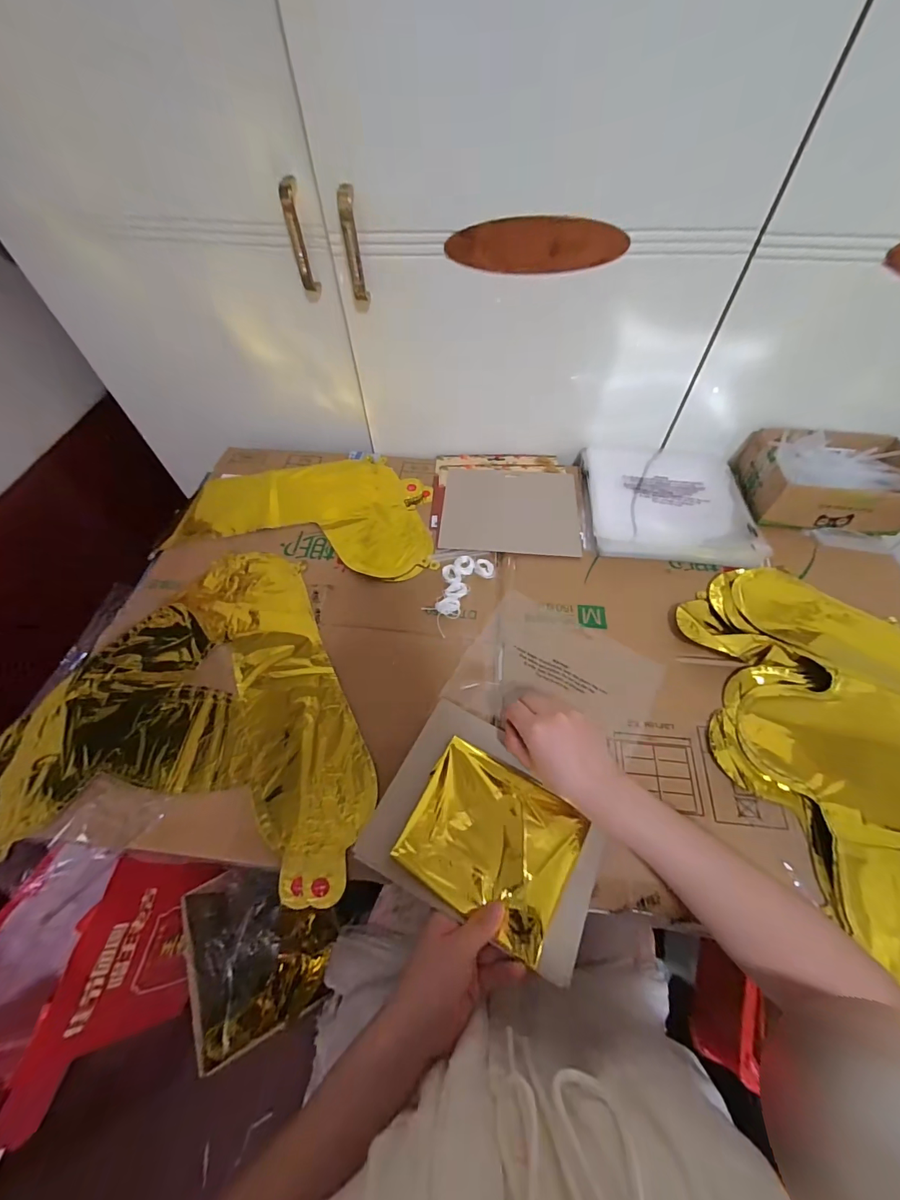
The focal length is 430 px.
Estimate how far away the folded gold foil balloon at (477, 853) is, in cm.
37.8
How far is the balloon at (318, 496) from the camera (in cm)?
62.3
